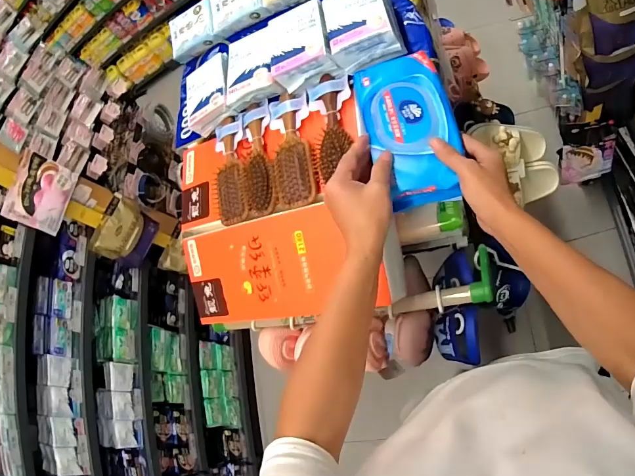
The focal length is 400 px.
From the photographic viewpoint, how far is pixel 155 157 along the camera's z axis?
159.3 centimetres

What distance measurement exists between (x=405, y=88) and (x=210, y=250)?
41.8 cm

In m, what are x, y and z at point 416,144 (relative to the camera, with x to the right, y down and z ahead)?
(0.113, -0.110, 0.452)

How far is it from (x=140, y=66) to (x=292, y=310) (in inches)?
130.21

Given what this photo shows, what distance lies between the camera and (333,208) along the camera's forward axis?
0.43 meters

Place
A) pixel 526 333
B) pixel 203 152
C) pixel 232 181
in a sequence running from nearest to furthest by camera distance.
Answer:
pixel 232 181 → pixel 203 152 → pixel 526 333

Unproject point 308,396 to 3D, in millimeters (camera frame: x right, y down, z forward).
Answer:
(-13, 159, 387)

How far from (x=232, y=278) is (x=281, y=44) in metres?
0.39

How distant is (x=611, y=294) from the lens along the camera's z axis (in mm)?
289

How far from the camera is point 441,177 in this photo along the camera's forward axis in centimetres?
43.8

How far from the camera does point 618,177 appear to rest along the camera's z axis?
3.493 ft

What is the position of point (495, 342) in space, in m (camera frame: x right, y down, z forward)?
(0.611, 0.372, 1.278)

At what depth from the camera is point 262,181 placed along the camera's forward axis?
24.42 inches

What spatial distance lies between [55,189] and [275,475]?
1132mm

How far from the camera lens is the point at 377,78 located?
488 mm

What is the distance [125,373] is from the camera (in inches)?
49.46

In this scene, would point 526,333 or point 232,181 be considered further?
point 526,333

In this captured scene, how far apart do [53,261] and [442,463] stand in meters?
1.38

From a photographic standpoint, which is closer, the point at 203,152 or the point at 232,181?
the point at 232,181

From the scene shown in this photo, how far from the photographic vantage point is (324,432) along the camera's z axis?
37.6 cm

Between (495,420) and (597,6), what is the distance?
0.66 meters

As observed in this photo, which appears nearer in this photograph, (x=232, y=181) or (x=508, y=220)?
(x=508, y=220)

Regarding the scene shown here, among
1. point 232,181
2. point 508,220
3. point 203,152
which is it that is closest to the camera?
point 508,220
